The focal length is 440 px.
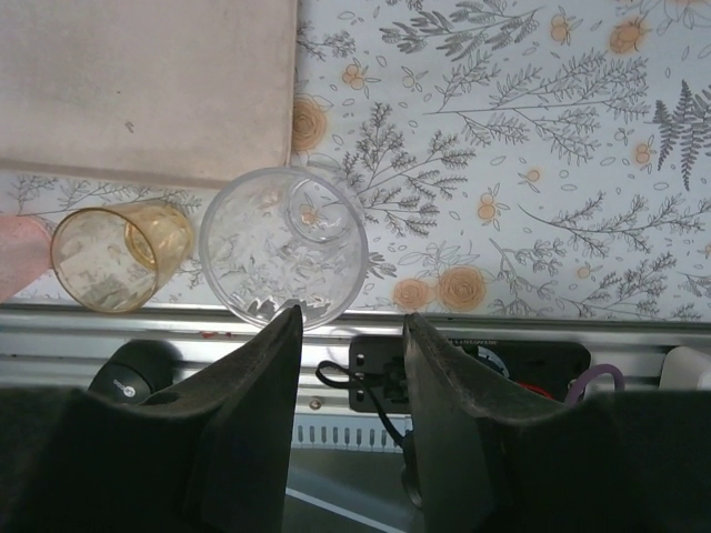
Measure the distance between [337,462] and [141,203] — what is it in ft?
0.954

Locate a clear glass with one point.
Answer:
[283,244]

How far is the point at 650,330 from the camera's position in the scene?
357mm

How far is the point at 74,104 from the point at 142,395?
23.8 centimetres

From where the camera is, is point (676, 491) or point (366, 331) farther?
point (366, 331)

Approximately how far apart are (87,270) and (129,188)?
78mm

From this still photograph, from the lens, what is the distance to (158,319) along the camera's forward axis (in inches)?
15.09

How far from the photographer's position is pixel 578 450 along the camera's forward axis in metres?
0.039

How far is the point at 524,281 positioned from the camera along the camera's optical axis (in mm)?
351

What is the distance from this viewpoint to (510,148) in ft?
1.057

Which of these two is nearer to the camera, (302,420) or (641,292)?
(641,292)

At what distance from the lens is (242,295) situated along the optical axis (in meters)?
0.214

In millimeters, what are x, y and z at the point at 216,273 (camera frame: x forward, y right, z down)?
(213, -69, 4)

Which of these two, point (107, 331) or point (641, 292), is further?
point (107, 331)

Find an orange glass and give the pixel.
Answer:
(109, 258)

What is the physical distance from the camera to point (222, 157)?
0.334 m

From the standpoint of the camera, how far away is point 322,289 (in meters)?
0.214

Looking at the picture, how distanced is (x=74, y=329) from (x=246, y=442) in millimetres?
396

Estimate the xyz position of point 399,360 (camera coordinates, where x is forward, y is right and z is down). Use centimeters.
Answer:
(37.0, 3.5, 8.1)
